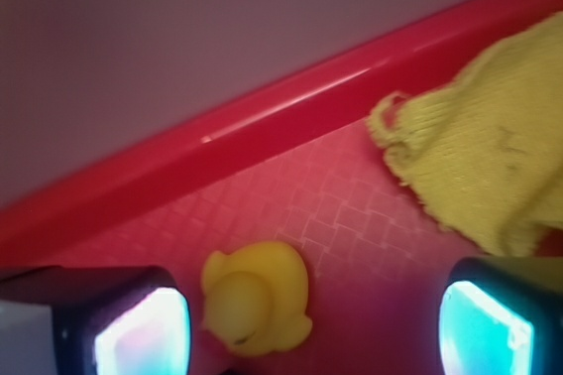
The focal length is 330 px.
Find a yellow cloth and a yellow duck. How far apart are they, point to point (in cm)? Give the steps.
Yellow cloth: at (516, 137), depth ≈ 10.8 cm
Yellow duck: at (256, 298), depth ≈ 9.8 cm
Gap in the image plane ≈ 10.0 cm
Depth gap = 10.8 − 9.8 = 1.0 cm
Total distance = √(gap in the image plane² + depth gap²) = √(10.0² + 1.0²) = 10.0 cm
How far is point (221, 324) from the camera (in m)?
0.097
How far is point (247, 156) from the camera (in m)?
0.124
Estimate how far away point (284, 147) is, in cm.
12.5
